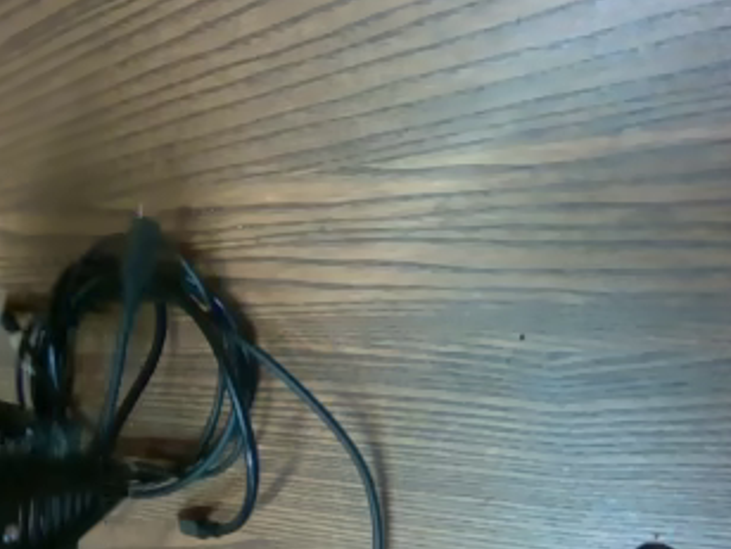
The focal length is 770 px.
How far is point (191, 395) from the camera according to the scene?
34.6 cm

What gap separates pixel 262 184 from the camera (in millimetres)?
307

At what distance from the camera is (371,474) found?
12.64 inches

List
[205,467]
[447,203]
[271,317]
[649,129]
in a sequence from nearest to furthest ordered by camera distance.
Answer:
[649,129] < [447,203] < [271,317] < [205,467]

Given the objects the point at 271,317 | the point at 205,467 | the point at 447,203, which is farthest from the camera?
the point at 205,467

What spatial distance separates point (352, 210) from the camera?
0.297 metres

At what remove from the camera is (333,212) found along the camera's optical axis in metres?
0.300

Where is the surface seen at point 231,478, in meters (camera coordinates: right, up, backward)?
(-0.062, -0.095, -0.349)

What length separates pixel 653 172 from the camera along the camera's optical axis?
0.847 ft

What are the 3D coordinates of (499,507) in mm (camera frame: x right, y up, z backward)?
(50, -90, -304)

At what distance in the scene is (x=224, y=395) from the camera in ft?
1.101

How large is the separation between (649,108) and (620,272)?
0.173 feet

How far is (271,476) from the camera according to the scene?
340 millimetres

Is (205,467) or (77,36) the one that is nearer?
(77,36)

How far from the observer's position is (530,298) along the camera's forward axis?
281 millimetres

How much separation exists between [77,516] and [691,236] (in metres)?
0.229

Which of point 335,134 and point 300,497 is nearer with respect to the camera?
point 335,134

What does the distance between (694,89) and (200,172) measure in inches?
7.07

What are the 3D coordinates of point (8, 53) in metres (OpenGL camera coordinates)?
(-0.165, 0.102, -0.338)

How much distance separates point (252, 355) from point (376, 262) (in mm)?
69

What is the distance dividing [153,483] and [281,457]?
0.070m

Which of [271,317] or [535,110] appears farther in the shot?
[271,317]

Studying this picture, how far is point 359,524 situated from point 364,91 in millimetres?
179
